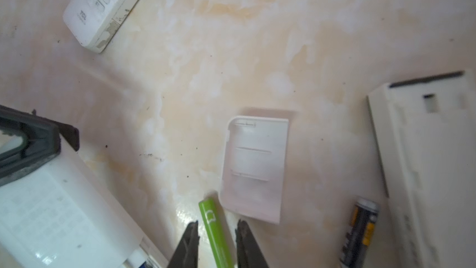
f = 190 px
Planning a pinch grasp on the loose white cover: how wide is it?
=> 0.039 metres
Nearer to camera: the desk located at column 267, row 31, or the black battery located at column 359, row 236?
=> the black battery
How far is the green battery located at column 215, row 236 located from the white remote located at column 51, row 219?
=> 0.095 metres
